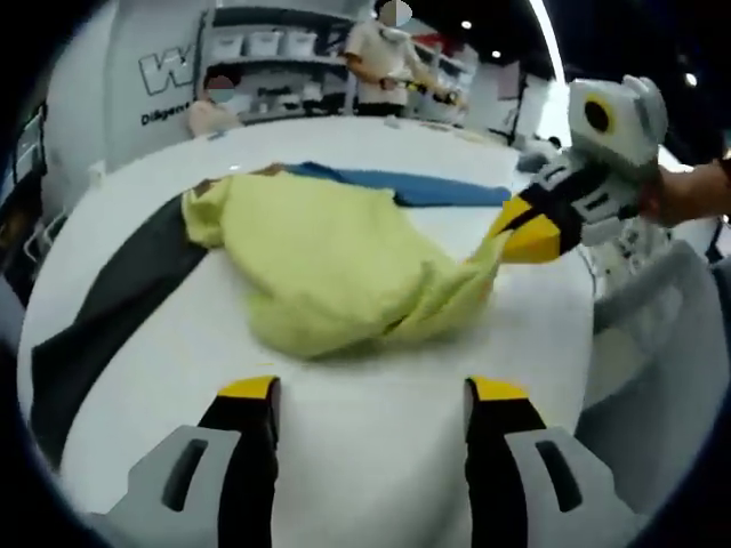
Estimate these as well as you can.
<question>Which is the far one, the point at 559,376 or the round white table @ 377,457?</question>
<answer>point at 559,376</answer>
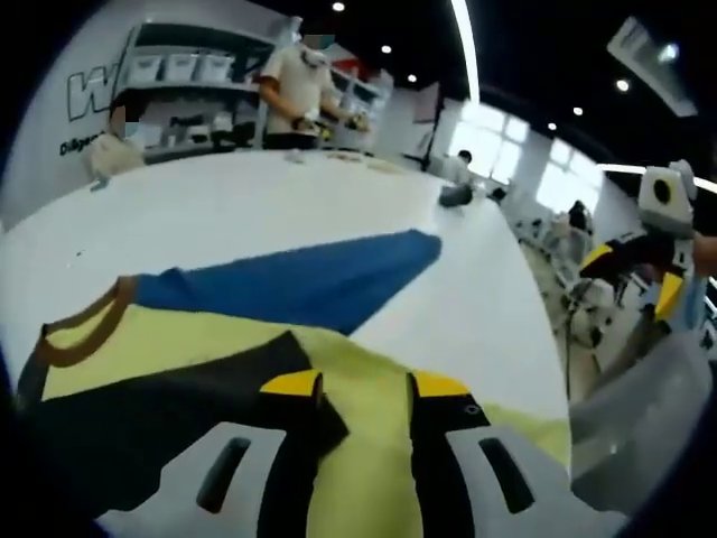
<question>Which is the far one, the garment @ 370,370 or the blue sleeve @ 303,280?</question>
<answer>blue sleeve</answer>
